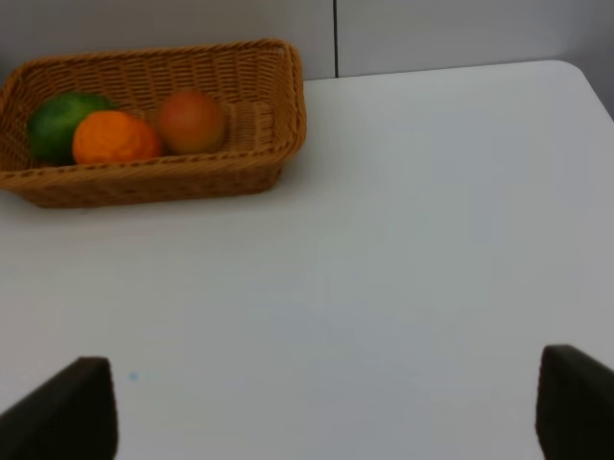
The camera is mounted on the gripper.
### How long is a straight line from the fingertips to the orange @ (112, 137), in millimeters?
421 millimeters

